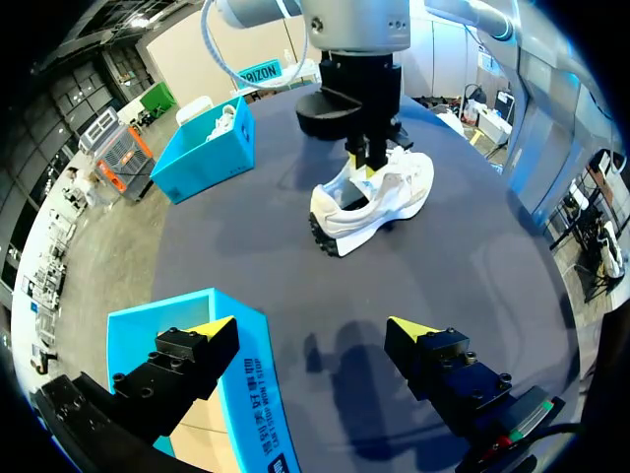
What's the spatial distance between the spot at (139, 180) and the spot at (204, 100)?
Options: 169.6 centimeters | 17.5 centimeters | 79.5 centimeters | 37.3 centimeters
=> 169.6 centimeters
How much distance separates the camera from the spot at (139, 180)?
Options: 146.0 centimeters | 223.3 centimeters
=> 223.3 centimeters
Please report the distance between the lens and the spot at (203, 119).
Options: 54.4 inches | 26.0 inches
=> 26.0 inches
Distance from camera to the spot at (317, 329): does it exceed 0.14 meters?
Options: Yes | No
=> Yes
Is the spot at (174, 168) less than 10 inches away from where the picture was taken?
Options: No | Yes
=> No
